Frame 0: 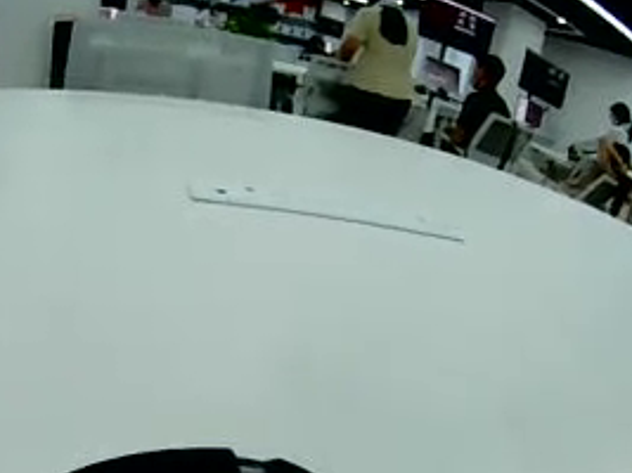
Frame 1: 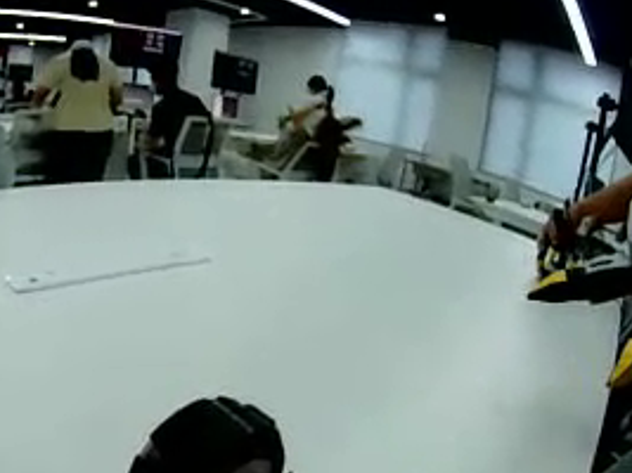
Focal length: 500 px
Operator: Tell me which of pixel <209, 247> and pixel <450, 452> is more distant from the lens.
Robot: Pixel <209, 247>
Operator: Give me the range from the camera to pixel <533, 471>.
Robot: 373 millimetres
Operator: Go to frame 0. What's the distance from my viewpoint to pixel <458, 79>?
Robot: 3828 millimetres
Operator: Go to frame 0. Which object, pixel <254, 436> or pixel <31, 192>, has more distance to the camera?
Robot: Pixel <31, 192>
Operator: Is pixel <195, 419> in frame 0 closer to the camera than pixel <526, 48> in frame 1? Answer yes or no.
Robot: Yes
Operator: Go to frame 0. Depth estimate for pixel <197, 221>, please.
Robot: 394 millimetres
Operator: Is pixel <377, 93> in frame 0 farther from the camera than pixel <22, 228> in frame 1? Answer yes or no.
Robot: Yes
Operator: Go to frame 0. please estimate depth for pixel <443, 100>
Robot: 3550 millimetres
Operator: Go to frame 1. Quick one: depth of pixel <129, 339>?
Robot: 445 millimetres
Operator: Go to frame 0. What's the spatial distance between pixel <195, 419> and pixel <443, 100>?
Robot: 3669 millimetres
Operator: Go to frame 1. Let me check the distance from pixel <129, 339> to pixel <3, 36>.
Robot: 7159 millimetres
